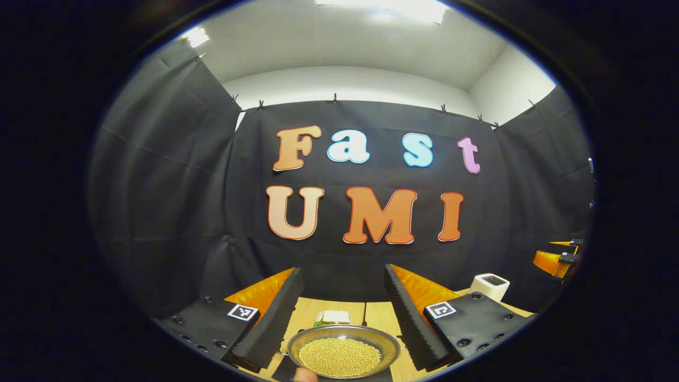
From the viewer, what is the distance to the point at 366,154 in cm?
84.1

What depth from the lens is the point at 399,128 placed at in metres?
0.840

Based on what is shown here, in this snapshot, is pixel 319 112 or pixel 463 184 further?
pixel 319 112

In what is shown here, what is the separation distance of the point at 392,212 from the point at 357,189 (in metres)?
0.206

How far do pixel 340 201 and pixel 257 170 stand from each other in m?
0.529

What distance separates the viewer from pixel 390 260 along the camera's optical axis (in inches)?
28.15

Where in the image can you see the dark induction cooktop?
(281, 372)

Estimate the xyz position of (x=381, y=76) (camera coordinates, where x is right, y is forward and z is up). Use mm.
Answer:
(386, 1153, 1188)

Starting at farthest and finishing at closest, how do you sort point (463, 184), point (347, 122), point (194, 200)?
point (347, 122), point (463, 184), point (194, 200)

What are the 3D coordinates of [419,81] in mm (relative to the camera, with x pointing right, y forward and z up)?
(747, 1108, 1159)

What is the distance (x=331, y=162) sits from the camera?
34.12 inches

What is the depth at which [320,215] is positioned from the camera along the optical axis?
824mm

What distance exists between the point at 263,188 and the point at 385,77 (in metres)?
1.437

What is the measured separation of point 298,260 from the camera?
80.5 cm

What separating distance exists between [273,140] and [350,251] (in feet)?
2.675

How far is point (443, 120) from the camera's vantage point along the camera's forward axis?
0.791 m

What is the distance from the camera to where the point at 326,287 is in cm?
75.2

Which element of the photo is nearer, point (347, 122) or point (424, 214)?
point (424, 214)
